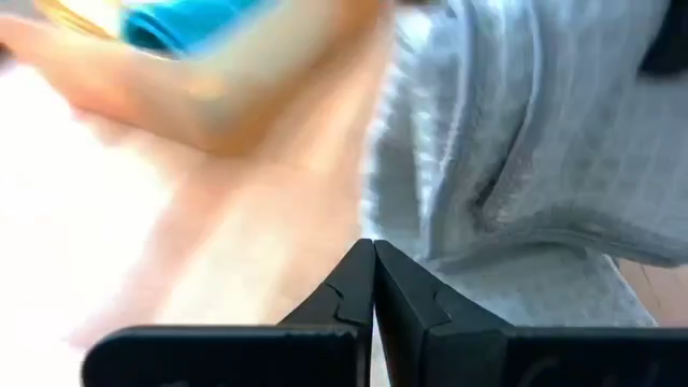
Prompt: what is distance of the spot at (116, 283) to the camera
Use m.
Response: 0.16 metres

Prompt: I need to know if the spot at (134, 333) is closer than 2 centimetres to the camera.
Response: no

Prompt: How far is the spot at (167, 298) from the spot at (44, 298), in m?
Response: 0.06 metres

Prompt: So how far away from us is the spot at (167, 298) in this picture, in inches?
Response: 6 inches

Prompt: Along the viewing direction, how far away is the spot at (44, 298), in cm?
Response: 16 centimetres

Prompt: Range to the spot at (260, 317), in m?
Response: 0.15 metres

